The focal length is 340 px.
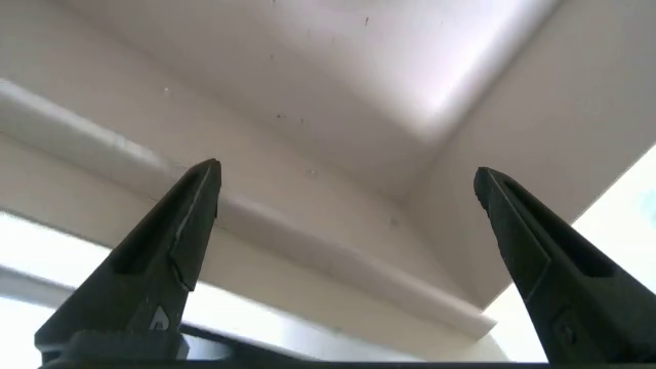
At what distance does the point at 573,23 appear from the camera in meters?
0.22

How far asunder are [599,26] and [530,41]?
1.81 inches

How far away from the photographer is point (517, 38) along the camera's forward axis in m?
0.25

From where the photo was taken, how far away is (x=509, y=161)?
22.2cm

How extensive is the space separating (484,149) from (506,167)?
0.03m

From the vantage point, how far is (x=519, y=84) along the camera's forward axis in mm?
239

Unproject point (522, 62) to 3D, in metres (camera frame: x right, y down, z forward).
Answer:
(0.142, -0.088, 0.244)

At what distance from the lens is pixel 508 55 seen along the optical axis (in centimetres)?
25.4

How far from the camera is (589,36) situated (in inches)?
8.07

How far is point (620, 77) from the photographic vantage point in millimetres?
180

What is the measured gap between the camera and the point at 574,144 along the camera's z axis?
0.615ft

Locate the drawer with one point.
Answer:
[410,132]

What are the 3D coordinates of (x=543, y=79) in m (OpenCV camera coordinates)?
(0.143, -0.069, 0.222)
